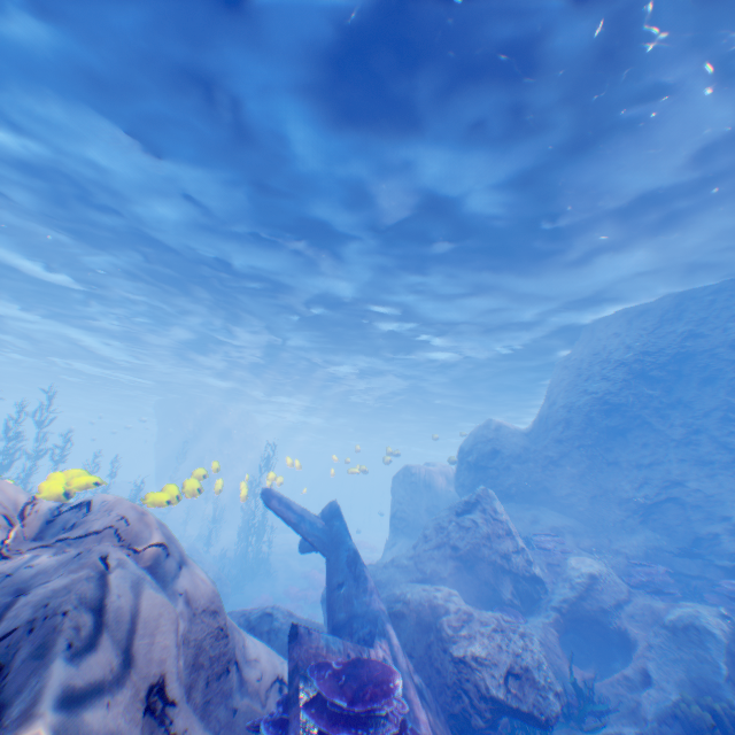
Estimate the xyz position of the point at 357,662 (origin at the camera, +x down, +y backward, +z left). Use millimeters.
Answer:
(4008, -5000, 133)

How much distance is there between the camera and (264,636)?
8227mm

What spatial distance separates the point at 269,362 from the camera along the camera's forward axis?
2578 centimetres

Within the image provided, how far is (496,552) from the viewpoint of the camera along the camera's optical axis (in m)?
10.7

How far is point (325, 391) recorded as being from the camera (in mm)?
31766

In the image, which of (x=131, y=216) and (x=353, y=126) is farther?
(x=131, y=216)

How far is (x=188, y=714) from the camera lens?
3467mm

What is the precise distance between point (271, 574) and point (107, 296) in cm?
1942

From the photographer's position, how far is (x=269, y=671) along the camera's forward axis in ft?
19.6

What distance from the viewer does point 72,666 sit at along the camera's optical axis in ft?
8.16

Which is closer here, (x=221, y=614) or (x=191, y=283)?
(x=221, y=614)

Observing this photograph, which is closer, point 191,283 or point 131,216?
point 131,216

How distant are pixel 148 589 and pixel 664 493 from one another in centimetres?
1540

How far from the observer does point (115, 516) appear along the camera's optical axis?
5.16 m

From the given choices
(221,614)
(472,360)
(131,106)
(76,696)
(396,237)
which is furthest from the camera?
(472,360)

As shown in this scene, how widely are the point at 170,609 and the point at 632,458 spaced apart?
1539 centimetres

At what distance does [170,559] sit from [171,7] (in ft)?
31.3

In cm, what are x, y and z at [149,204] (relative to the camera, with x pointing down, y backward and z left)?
(-524, -1186, 702)

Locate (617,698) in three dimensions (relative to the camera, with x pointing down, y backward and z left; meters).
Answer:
(6.63, -7.35, -5.00)

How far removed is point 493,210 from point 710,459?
1122 cm

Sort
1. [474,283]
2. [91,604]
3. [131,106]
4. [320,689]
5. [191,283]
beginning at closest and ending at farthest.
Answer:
[91,604]
[320,689]
[131,106]
[474,283]
[191,283]

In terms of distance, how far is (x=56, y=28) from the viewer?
24.0ft

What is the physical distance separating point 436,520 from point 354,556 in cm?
386
